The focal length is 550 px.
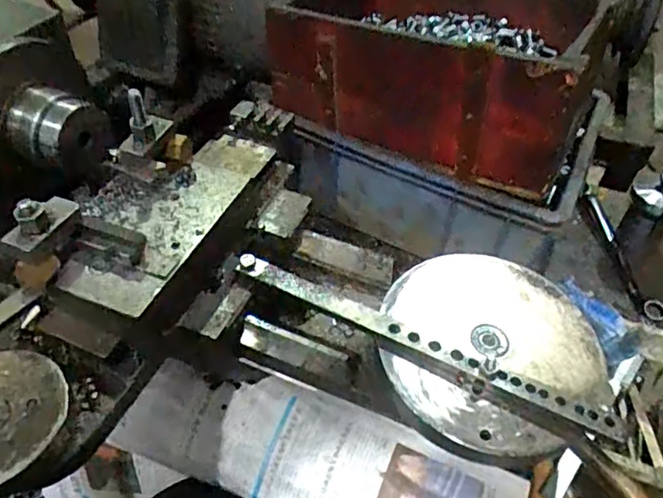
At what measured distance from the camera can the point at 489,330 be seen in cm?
47.2

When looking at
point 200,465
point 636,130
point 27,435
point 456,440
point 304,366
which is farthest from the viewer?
point 636,130

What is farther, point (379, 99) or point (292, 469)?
point (379, 99)

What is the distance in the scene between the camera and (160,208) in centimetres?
47.8

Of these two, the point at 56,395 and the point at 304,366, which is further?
the point at 304,366

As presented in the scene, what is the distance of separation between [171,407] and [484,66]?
1.475ft

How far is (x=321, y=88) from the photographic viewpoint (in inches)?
26.49

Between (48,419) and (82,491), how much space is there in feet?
1.32

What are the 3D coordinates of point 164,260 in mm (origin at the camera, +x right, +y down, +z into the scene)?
(-133, 9, 436)

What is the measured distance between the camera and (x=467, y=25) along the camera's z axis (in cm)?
70.7

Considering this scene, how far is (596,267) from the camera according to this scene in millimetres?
724

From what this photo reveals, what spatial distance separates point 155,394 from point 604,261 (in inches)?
22.91

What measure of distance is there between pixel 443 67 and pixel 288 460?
0.45 m

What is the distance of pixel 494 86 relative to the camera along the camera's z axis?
536 millimetres

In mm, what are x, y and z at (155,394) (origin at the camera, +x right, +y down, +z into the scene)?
(-179, 148, 561)

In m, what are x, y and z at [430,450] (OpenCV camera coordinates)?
(0.091, 0.185, 0.511)

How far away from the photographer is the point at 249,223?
1.766 feet

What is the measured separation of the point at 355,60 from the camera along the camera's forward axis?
64.3cm

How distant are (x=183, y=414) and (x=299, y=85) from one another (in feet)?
1.35

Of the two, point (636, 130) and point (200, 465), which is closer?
point (200, 465)

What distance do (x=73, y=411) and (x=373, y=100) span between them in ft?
1.52

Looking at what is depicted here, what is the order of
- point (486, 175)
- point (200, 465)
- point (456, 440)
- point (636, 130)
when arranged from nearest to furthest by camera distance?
point (456, 440) < point (200, 465) < point (486, 175) < point (636, 130)

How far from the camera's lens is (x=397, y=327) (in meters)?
0.46
